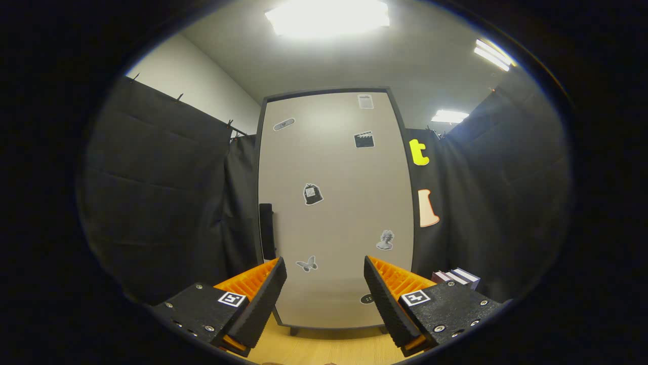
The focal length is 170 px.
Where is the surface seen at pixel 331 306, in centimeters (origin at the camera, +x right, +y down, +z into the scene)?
(1.6, 35.8, 31.8)

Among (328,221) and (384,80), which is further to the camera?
(384,80)

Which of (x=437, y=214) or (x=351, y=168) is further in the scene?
(x=437, y=214)

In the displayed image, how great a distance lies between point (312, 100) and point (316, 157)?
0.203 meters

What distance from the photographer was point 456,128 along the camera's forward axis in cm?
72.8

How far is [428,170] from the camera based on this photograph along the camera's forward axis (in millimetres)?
1087

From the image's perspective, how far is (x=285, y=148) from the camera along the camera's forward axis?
38.4cm

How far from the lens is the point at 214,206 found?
1012 mm

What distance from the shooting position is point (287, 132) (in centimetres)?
39.1

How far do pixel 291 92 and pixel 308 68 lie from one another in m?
1.959

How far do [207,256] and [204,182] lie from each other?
655 mm

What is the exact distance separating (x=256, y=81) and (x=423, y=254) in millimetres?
3129

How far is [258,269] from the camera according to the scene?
119mm

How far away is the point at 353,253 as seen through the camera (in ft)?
1.093

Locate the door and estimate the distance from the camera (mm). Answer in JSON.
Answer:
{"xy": [334, 203], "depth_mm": 354}

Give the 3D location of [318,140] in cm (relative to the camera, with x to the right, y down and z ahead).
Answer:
(-1.7, -12.6, 38.0)

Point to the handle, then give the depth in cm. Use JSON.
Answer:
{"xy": [267, 230], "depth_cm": 33.8}

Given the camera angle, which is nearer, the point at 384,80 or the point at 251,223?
the point at 251,223

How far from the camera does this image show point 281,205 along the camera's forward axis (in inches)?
14.26
